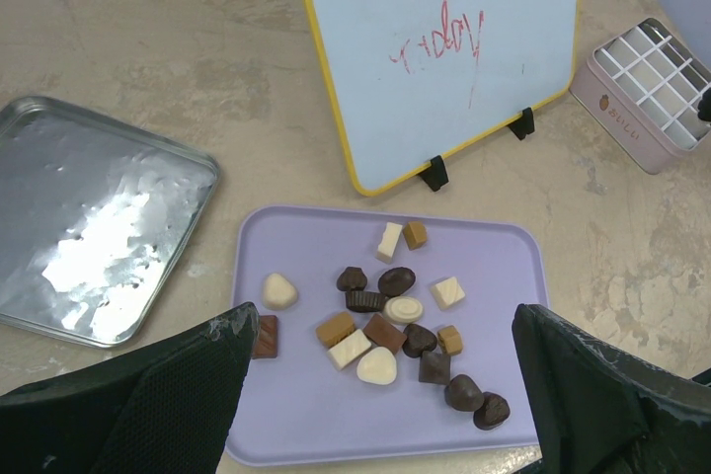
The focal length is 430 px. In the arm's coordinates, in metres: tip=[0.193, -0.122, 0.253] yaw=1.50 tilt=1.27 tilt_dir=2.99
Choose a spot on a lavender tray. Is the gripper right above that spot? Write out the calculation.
Lavender tray: at (308, 415)
Going straight down, the gripper lands at: (333, 385)
Offset right in the picture ≈ -0.018 m
Offset up in the picture ≈ -0.024 m
Picture right, in the arm's axes = (cos(yaw), sin(yaw)) = (cos(1.50), sin(1.50)) = (0.071, 0.997)
Picture up, in the arm's axes = (-sin(yaw), cos(yaw)) = (-0.997, 0.071)
Move = offset right * picture right + offset up * picture up = -0.018 * (0.071, 0.997) + (-0.024) * (-0.997, 0.071) = (0.023, -0.020) m
Target = tip + move = (0.193, -0.122) + (0.023, -0.020) = (0.216, -0.142) m
Length of the move = sqrt(0.023^2 + (-0.020)^2) = 0.030 m
Lined up (within 0.02 m)? 0.030 >= 0.02, so no
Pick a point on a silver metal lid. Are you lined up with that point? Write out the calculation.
Silver metal lid: at (91, 247)
Going straight down, the gripper lands at: (333, 385)
Offset right in the picture ≈ -0.208 m
Offset up in the picture ≈ 0.102 m
Picture right, in the arm's axes = (cos(yaw), sin(yaw)) = (cos(1.50), sin(1.50)) = (0.071, 0.997)
Picture up, in the arm's axes = (-sin(yaw), cos(yaw)) = (-0.997, 0.071)
Move = offset right * picture right + offset up * picture up = -0.208 * (0.071, 0.997) + 0.102 * (-0.997, 0.071) = (-0.116, -0.200) m
Target = tip + move = (0.193, -0.122) + (-0.116, -0.200) = (0.077, -0.322) m
Length of the move = sqrt((-0.116)^2 + (-0.200)^2) = 0.231 m
Lined up (within 0.02 m)? 0.231 >= 0.02, so no
